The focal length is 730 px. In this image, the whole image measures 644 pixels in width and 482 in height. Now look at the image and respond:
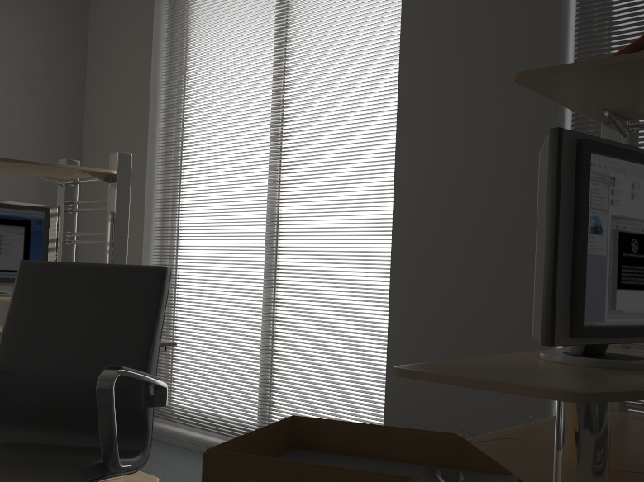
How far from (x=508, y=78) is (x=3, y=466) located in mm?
2312

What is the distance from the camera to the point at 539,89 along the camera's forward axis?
1.57m

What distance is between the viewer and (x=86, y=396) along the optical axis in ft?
7.18

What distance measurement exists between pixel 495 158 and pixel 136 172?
264 cm

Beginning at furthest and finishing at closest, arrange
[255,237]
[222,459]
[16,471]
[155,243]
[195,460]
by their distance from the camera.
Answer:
[155,243] → [255,237] → [195,460] → [16,471] → [222,459]

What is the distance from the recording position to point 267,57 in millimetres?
4162

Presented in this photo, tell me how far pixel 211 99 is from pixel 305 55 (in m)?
0.95

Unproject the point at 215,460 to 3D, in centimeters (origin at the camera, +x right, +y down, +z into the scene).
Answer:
(-11, 23, 77)

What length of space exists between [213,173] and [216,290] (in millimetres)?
765

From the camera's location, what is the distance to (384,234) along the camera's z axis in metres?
3.50

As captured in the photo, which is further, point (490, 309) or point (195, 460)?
point (195, 460)

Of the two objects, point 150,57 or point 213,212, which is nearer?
point 213,212

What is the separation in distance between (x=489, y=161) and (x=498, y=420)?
1.07m

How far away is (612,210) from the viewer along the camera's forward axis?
51.4 inches

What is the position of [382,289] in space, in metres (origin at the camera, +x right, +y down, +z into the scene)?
(0.29, 0.23, 3.48)

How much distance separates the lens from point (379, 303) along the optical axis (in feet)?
11.9

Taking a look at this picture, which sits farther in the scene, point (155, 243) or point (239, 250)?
point (155, 243)

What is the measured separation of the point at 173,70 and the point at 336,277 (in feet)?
6.18

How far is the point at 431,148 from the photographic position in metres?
3.26

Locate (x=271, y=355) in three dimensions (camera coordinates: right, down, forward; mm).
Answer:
(-284, 646, 4135)

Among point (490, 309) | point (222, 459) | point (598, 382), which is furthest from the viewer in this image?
point (490, 309)

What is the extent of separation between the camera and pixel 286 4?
4103 mm

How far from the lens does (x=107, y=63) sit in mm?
5161
